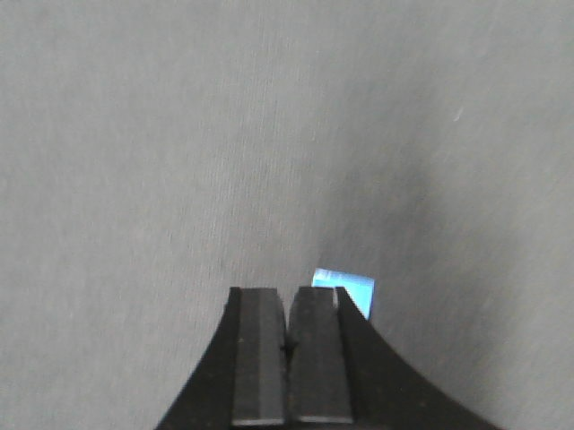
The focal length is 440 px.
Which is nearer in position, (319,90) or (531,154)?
(531,154)

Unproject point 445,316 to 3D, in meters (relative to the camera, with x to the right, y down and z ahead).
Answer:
(0.090, 0.066, 0.253)

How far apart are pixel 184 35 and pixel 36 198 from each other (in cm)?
15.4

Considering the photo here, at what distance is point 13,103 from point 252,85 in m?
0.178

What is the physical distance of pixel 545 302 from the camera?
0.813ft

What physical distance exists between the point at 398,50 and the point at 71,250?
0.831ft

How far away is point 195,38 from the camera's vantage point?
1.052 ft

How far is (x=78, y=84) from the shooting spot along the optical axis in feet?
1.062

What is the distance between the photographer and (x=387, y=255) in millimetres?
266

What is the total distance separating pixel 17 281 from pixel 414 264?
0.832 ft

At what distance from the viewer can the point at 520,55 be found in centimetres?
28.4

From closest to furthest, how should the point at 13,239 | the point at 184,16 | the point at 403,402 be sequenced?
the point at 403,402
the point at 13,239
the point at 184,16

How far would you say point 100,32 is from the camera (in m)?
0.333

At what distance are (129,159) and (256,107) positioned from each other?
0.093 metres

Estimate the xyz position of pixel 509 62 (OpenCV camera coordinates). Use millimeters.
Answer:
(142, -88, 284)

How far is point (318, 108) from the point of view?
294mm

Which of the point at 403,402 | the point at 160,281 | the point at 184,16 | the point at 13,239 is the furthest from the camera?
the point at 184,16

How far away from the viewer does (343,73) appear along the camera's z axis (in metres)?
0.298

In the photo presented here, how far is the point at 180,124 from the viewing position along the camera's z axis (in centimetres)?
30.5

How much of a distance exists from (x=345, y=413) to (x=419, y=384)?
0.014 metres

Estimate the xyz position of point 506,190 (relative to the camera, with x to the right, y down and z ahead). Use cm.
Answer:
(13.1, -0.6, 26.6)

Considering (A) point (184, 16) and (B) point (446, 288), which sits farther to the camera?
(A) point (184, 16)

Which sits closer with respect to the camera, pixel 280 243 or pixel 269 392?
pixel 269 392
